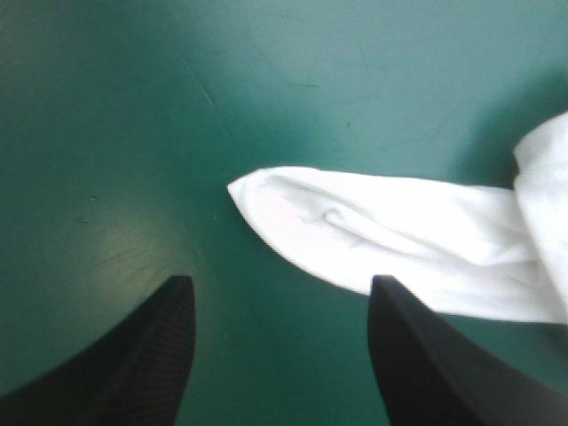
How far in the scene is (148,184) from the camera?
0.20 meters

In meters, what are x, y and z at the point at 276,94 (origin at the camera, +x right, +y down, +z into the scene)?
(-0.002, -0.044, 0.197)

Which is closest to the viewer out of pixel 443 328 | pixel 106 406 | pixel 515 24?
pixel 106 406

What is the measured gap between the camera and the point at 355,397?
218mm

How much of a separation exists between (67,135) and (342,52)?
130 millimetres

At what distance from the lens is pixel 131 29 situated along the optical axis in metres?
0.20

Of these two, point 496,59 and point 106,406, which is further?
point 496,59

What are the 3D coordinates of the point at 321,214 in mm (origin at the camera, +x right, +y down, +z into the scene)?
(19, 11, 202)

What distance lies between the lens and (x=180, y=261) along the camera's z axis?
0.688 feet

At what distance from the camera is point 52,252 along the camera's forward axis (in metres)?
0.21

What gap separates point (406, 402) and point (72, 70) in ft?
0.62

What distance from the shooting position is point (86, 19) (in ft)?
0.64

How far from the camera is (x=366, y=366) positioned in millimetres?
215

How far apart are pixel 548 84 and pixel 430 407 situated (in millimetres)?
169

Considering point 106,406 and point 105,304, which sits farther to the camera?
point 105,304

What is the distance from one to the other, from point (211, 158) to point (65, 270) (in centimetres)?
8.9

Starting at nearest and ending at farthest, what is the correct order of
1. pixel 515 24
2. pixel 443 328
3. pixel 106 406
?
1. pixel 106 406
2. pixel 443 328
3. pixel 515 24

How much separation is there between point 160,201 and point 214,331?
6.9 cm

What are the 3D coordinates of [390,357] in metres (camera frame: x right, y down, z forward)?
(0.025, 0.038, 0.100)

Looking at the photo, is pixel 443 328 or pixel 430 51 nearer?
pixel 443 328

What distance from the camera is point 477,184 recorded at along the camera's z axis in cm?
20.0

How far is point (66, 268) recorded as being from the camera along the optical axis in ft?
0.70

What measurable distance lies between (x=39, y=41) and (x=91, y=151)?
0.05m
